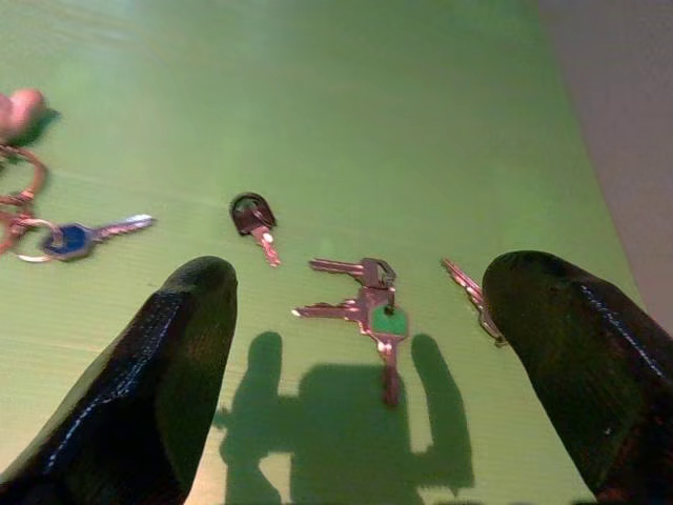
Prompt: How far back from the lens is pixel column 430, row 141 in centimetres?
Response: 29.5

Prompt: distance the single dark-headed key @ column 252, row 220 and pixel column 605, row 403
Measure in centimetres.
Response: 18.2

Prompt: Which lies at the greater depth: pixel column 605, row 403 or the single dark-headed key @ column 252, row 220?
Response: single dark-headed key @ column 252, row 220

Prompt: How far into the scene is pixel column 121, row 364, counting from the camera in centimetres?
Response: 6.2

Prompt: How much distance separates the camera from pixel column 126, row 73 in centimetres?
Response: 25.3

